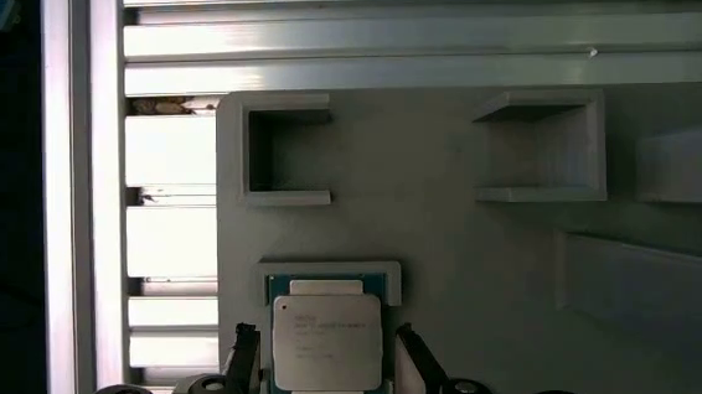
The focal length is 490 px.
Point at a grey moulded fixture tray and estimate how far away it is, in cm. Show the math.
Position in the image: (543, 154)
Edges: (483, 147), (604, 144)
Apparent size = √((604 − 483)² + (147 − 144)²) = 121 px
Real size ≈ 4.7 cm
Depth = focal length × real size / apparent size = 490 × 4.7 / 121 = 19.0 cm
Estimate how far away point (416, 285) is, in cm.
20.4
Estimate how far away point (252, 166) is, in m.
0.175
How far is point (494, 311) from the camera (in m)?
0.204
